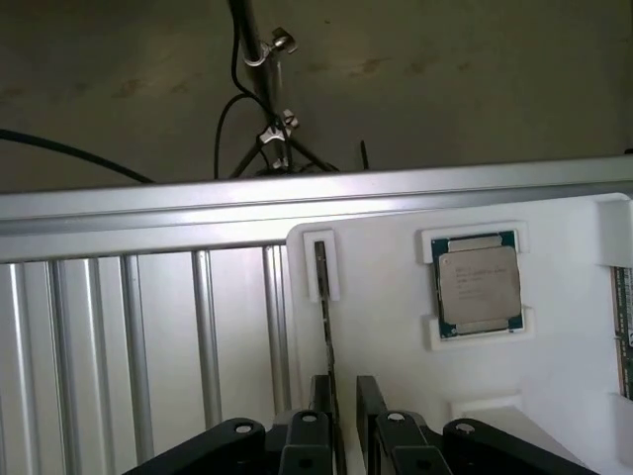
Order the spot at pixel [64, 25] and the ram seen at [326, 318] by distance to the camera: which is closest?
That's the ram seen at [326, 318].
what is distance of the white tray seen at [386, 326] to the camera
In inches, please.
Depth: 8.3 in.
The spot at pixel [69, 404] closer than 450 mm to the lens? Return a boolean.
true
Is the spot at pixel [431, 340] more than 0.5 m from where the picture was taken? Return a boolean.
false
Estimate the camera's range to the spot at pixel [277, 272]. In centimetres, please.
It's 21.9 cm away.
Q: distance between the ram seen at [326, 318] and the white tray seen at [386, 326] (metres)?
Approximately 0.037 m.
